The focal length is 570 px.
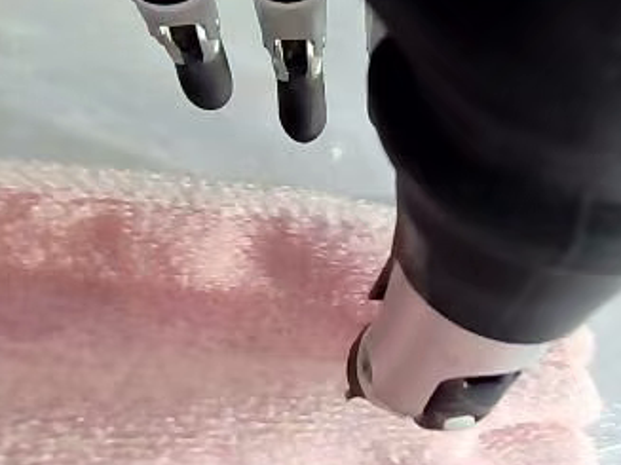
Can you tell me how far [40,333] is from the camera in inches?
6.09

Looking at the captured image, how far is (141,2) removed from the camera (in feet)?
0.391

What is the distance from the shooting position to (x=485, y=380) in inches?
4.15

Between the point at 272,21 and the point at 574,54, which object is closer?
the point at 574,54

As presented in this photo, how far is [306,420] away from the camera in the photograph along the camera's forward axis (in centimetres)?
14.6

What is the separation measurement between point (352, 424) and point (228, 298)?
46 mm

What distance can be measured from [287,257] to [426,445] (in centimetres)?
6.2

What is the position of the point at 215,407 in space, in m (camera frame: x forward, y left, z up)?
(0.146, 0.023, -0.042)

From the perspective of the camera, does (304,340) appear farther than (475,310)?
Yes

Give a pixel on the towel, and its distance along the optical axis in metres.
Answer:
(90, 431), 0.143 metres

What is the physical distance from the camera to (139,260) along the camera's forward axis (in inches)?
6.25

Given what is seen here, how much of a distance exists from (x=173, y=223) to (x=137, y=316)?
0.084 feet

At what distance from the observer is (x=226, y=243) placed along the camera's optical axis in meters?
0.162

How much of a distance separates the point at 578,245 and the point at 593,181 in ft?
0.035

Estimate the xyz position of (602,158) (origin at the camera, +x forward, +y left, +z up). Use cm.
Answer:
(5.8, -3.1, 0.8)

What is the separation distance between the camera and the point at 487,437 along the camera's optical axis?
155 millimetres

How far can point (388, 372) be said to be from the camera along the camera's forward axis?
118 millimetres

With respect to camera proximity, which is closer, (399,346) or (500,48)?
(500,48)
